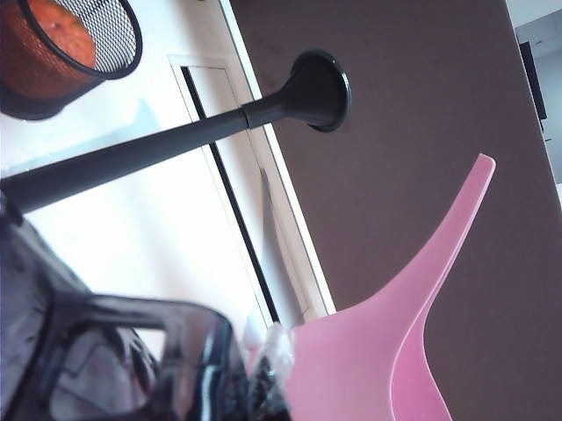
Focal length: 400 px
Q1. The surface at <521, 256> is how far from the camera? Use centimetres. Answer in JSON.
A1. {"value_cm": 47.9}

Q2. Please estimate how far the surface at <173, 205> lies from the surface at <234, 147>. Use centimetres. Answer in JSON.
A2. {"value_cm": 14.6}

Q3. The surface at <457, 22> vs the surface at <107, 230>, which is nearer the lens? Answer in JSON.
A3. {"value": "surface at <107, 230>"}

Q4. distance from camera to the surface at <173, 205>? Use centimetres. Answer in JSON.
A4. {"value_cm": 42.7}

